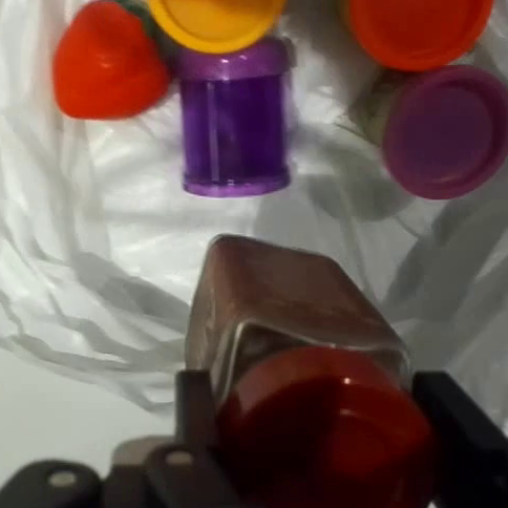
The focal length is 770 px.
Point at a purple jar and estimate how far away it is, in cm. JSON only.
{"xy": [235, 84], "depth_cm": 29.7}
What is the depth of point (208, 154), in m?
0.312
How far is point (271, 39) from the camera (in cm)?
29.8
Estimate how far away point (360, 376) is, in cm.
14.7
